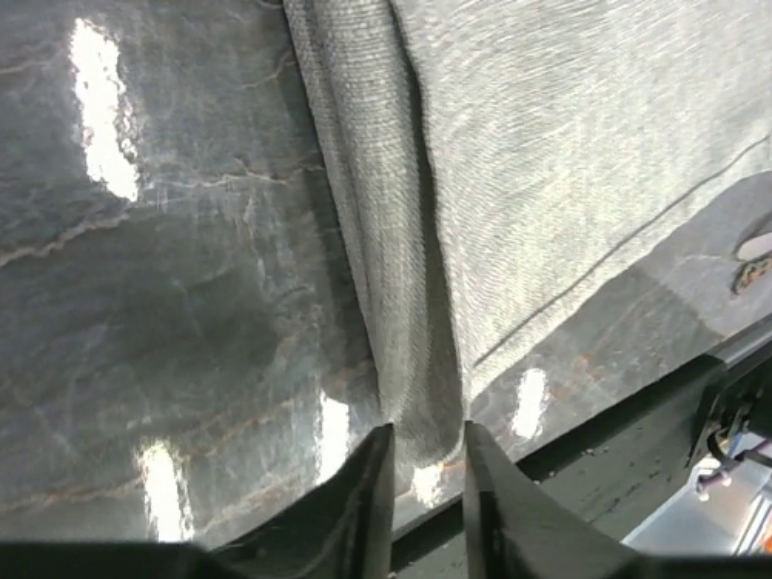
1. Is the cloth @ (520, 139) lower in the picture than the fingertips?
No
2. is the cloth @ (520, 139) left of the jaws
No
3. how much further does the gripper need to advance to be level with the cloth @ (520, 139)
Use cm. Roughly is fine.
7cm
